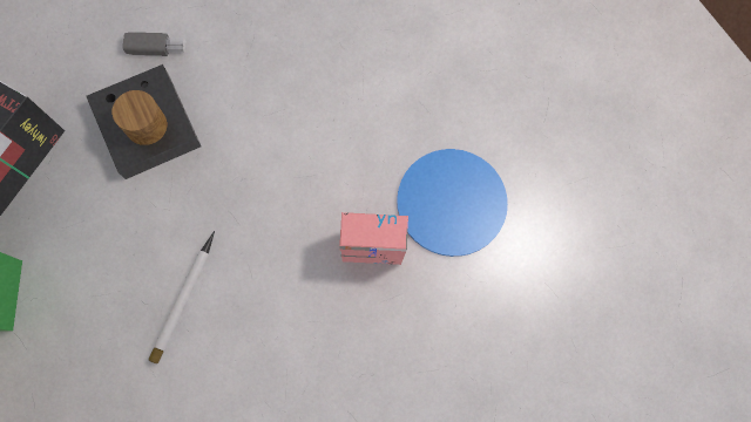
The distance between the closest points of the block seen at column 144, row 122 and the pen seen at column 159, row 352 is 8 cm.
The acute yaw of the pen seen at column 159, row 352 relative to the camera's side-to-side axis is 69 deg.
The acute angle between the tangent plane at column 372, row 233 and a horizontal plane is 0 deg.
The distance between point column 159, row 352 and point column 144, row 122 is 18 cm.
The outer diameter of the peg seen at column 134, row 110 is 3 cm.
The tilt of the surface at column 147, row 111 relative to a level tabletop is 0 deg.
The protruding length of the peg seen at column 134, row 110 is 3 cm.
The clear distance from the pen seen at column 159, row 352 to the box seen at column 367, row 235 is 11 cm.
